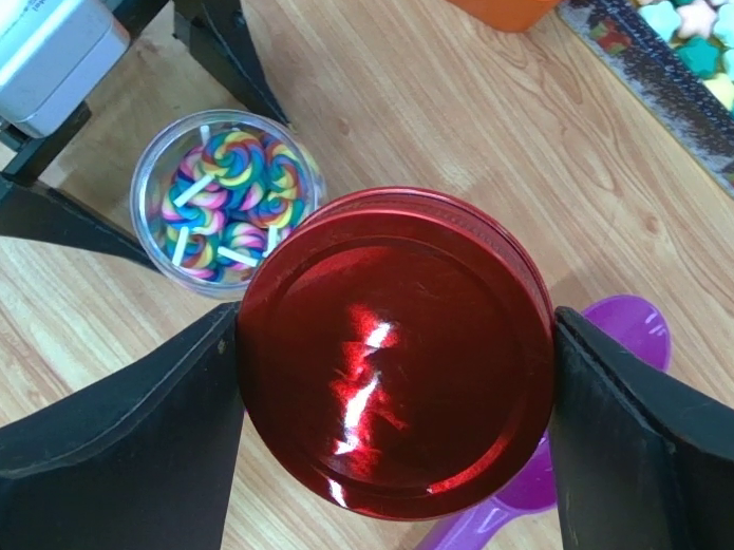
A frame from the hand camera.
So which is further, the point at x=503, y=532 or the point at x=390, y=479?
the point at x=503, y=532
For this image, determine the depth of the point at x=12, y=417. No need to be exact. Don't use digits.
thirty-five centimetres
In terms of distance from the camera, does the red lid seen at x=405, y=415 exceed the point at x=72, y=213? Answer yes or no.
no
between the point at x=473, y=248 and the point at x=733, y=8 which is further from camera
the point at x=733, y=8
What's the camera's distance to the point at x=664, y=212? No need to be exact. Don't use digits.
thirty-eight centimetres
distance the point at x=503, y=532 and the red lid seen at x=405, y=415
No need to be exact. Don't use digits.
twenty-eight centimetres
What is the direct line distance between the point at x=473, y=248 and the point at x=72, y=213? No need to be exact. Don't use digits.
twenty centimetres
